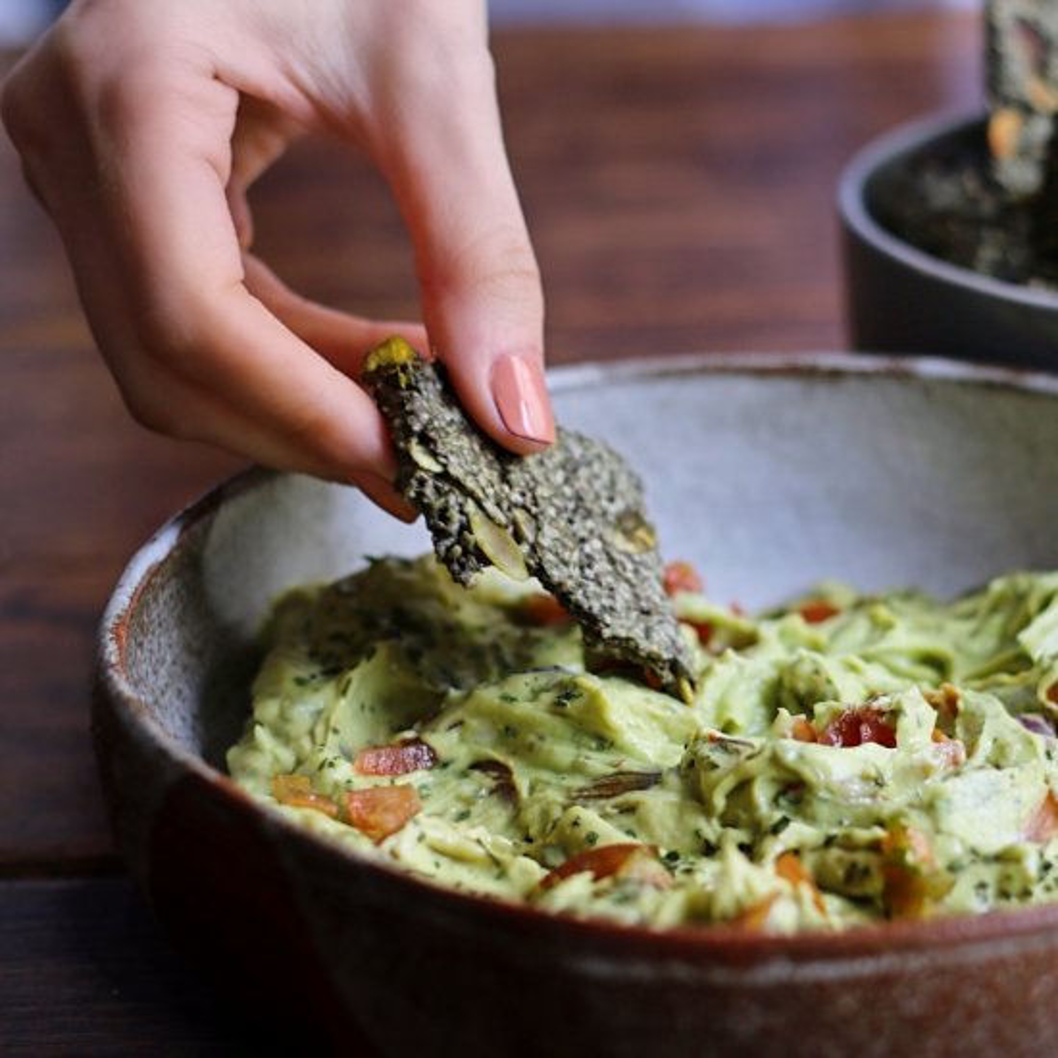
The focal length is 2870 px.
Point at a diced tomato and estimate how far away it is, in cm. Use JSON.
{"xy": [604, 862], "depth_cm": 39.2}
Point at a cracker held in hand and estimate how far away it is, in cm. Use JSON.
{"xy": [533, 516], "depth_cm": 44.4}
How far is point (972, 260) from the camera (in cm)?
57.7
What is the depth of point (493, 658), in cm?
47.3
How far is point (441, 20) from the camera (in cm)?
44.8
